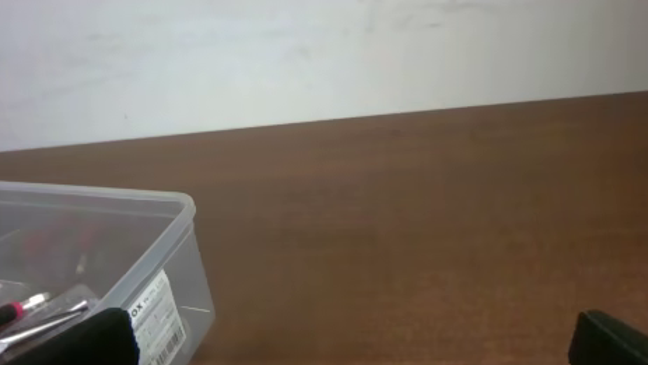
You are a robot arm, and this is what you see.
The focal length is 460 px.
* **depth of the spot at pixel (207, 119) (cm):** 64
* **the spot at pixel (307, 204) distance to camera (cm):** 45
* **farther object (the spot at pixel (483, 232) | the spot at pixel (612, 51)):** spot at pixel (612, 51)
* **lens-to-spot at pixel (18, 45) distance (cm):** 60
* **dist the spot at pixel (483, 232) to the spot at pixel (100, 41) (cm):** 52
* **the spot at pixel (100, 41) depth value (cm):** 59
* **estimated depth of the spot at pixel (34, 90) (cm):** 63
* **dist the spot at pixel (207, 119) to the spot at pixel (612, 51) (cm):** 53
